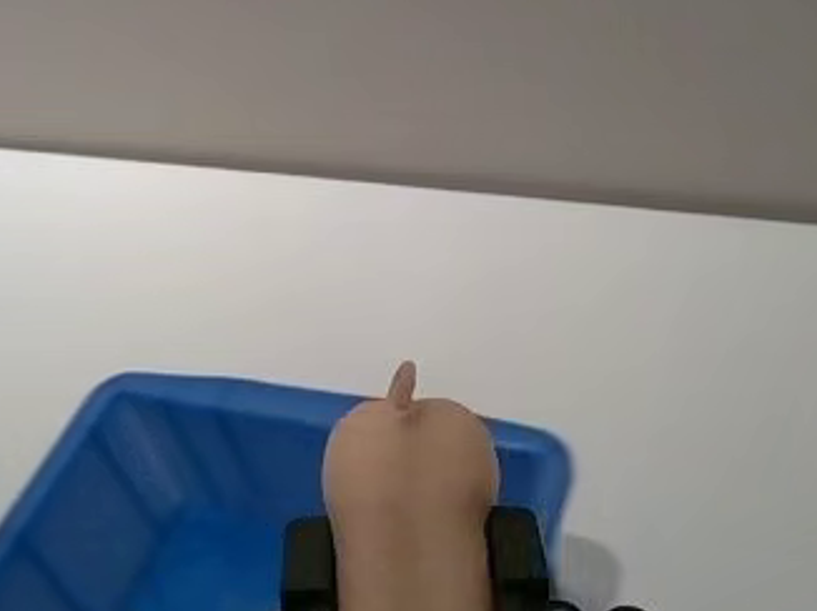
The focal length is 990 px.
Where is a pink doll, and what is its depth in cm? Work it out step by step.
Pixel: (409, 549)
Edge pixels: (336, 561), (486, 553)
Span in the image = sqrt((486 - 336)^2 + (561 - 553)^2) = 150 px
Actual span: about 2.4 cm
Depth = focal length * actual span / span in the image = 990 * 2.4 / 150 = 15.8 cm
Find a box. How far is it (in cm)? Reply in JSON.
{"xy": [189, 446], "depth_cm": 36.7}
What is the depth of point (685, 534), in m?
0.351
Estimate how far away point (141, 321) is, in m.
0.500
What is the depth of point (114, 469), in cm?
36.4
